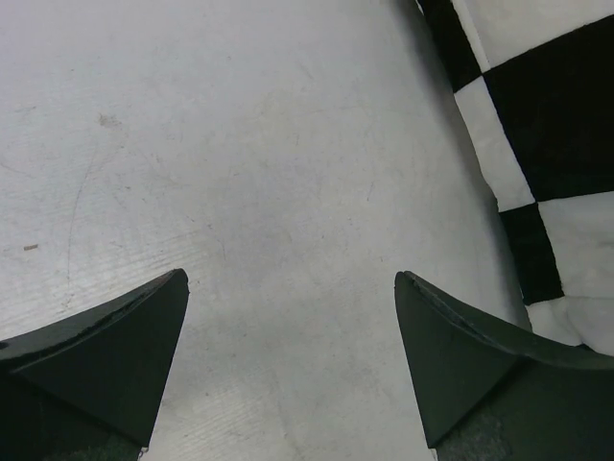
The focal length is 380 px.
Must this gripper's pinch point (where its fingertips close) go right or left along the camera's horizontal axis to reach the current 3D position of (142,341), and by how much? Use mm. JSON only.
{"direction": "left", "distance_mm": 42}

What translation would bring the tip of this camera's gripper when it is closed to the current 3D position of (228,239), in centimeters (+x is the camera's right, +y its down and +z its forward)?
(-6.8, -1.3, 21.4)

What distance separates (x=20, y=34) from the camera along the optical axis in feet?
1.10

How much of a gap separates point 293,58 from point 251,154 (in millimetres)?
129

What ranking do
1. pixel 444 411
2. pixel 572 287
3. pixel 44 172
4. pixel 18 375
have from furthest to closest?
pixel 572 287 > pixel 44 172 > pixel 444 411 > pixel 18 375

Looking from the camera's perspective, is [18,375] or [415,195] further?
[415,195]

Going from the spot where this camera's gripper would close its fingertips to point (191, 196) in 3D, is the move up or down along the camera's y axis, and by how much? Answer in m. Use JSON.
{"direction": "up", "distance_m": 0.054}

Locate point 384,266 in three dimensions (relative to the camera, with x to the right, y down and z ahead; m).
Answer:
(0.086, 0.034, 0.411)

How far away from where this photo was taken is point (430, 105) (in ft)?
1.56

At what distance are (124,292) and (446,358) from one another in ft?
0.99

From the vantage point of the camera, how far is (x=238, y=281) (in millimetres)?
359

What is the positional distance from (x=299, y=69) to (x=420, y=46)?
0.18 metres

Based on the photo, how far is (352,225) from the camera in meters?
0.41

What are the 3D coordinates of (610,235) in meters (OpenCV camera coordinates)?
(0.291, 0.001, 0.355)

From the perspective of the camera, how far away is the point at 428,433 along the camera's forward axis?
11.1 centimetres

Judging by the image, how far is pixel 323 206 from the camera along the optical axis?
1.318 feet

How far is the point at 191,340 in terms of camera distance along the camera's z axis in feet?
1.10

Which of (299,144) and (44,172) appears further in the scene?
(299,144)

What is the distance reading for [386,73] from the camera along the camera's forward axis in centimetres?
46.2

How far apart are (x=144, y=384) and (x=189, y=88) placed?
338 millimetres

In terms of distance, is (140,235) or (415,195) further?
(415,195)

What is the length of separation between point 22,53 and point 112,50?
74 millimetres

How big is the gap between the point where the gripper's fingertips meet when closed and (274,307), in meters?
0.22

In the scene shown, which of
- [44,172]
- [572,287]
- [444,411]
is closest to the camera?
[444,411]

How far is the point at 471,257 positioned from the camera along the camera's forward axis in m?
0.45

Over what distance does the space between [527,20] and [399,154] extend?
6.87 inches

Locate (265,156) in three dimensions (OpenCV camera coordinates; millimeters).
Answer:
(-41, -82, 392)
